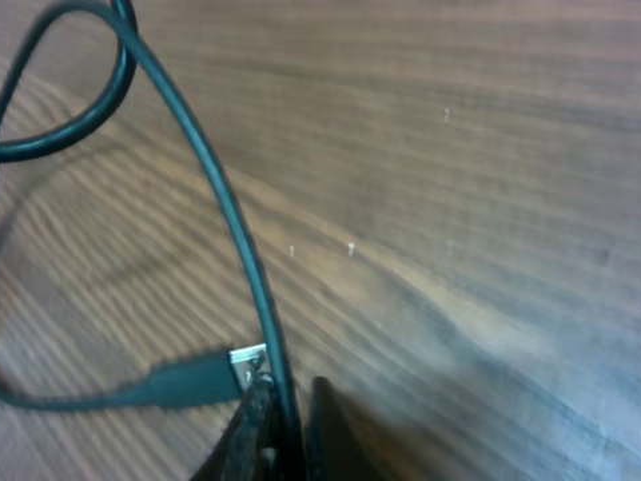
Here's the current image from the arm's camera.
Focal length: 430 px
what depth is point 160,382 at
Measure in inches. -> 5.0
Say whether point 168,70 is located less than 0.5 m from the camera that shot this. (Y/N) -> Y
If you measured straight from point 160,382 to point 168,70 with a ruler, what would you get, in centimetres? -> 15.2
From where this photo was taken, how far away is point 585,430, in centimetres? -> 10.0
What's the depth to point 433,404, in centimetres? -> 11.0
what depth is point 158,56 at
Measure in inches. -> 8.5
